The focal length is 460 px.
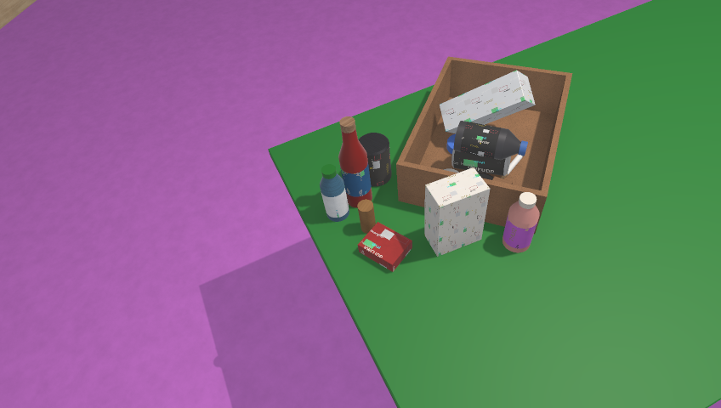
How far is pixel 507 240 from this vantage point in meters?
0.932

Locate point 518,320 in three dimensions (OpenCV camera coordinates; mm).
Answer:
(289, 214, 849)

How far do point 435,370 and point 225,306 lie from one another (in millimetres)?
1252

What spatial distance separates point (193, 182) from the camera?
2.323 metres

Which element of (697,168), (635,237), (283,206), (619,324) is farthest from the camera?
(283,206)

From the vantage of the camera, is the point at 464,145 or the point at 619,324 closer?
the point at 619,324

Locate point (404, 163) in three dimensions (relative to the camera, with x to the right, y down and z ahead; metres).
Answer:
(0.091, -0.084, 0.964)

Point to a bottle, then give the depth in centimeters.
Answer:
(333, 194), 96.4 centimeters

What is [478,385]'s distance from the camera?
78.4cm

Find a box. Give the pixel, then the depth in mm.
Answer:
(385,246), 947 mm

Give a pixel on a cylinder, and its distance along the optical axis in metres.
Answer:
(366, 215), 0.958 metres

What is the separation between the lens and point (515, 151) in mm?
963

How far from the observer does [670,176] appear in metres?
1.023

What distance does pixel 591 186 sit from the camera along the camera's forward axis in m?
1.027

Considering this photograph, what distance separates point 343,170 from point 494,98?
0.375m

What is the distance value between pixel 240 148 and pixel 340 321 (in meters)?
1.155

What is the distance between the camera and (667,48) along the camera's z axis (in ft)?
4.296

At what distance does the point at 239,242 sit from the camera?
2053 mm

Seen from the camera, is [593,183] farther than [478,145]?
Yes

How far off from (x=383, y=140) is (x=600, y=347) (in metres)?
0.579
